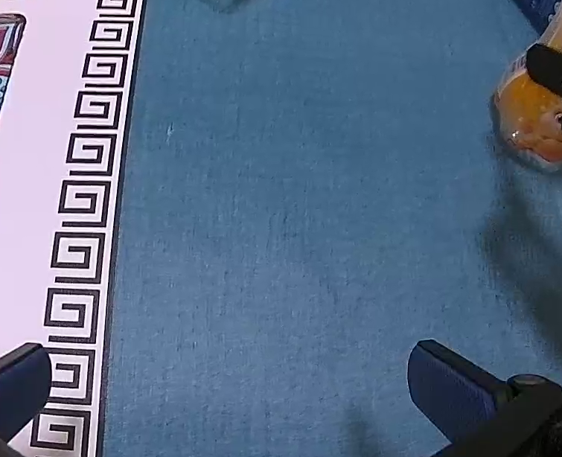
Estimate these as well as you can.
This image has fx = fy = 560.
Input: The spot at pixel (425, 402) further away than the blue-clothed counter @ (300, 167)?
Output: no
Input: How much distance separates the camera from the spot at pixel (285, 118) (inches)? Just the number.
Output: 10.6
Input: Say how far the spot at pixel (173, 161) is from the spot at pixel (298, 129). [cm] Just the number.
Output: 6.3
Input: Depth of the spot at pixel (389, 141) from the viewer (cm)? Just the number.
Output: 27.5
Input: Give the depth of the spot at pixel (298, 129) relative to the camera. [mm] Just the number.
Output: 267
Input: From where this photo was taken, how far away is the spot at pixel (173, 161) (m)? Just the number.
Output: 0.247
